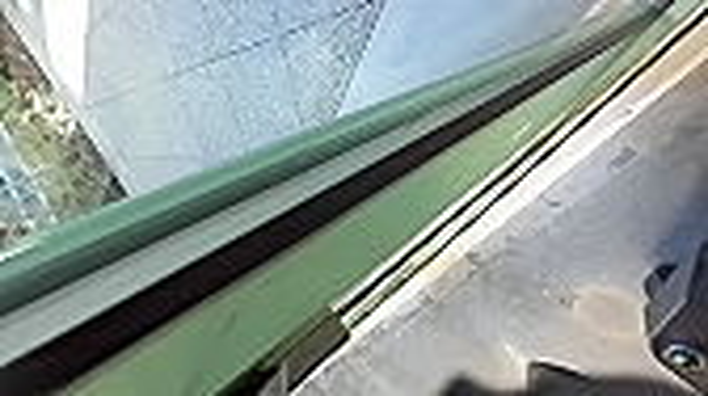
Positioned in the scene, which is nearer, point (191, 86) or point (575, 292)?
point (575, 292)

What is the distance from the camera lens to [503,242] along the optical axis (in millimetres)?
1179

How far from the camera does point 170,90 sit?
5.652 feet

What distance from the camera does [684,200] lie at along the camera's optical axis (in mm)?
811

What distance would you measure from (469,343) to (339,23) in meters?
1.240

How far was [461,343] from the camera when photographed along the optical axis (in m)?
1.516

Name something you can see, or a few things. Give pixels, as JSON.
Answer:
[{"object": "dark fitting", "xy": [309, 351]}]

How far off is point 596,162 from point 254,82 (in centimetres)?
112.3

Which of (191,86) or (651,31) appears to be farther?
(191,86)

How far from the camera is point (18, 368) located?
11.5 cm

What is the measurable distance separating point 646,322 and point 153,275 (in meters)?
0.931

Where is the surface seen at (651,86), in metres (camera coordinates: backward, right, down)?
(-0.772, 0.604, -0.227)

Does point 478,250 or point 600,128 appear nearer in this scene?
point 600,128

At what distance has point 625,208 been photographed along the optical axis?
89.7cm

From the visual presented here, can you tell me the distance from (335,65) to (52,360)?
3.809 feet

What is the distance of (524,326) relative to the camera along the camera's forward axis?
125.5 cm

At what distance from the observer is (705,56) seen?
0.701 metres

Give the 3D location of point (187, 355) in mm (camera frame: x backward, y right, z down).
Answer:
(-153, -66, 64)
